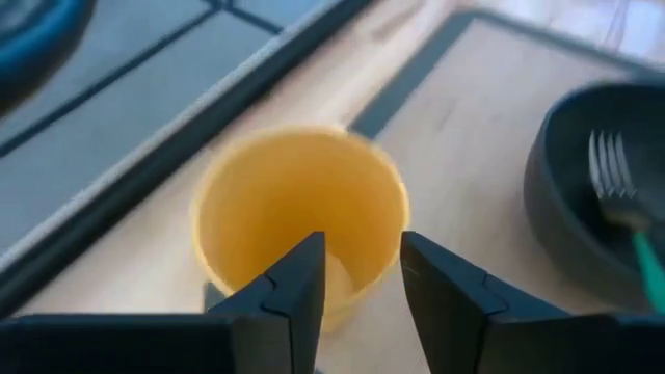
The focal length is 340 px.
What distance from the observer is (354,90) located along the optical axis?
31.5 cm

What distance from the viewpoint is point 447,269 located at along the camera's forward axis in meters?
0.078

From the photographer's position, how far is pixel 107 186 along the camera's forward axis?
0.245 metres

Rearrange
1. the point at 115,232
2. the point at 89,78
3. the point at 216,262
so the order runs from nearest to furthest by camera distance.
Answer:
the point at 216,262 < the point at 115,232 < the point at 89,78

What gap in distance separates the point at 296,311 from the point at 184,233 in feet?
0.676

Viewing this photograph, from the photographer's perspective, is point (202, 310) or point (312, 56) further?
point (312, 56)

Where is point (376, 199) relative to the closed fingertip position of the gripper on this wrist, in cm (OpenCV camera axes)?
(0.8, -1.5, 3.3)

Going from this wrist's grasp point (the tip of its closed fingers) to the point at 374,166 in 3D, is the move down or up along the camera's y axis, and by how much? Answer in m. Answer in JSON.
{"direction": "up", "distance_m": 0.028}

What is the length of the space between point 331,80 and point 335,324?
0.221 m

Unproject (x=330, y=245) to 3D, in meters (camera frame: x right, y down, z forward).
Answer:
(-0.002, 0.031, 0.191)

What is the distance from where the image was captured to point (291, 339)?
0.061 m

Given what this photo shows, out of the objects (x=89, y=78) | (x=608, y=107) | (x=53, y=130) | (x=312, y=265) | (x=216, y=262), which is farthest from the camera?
(x=89, y=78)

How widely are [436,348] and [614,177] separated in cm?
22.5

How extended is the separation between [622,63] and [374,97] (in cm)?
25.2

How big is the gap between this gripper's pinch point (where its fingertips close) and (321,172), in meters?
0.050

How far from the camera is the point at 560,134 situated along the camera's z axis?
21.7cm

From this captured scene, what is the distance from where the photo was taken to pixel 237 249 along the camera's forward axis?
0.473 feet

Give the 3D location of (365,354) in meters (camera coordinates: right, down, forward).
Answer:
(0.018, 0.098, 0.200)

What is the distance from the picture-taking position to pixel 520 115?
0.972ft

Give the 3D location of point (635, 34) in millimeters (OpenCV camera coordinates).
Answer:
(317, -164, 352)

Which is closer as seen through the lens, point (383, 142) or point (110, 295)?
point (110, 295)

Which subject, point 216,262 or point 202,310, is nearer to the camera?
point 216,262

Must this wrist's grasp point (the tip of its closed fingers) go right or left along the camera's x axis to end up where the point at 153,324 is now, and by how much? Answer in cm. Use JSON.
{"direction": "left", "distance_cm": 2.9}

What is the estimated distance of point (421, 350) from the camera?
0.660 feet

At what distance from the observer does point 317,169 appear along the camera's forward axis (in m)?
0.148

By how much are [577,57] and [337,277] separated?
0.332 metres

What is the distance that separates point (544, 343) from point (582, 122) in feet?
0.764
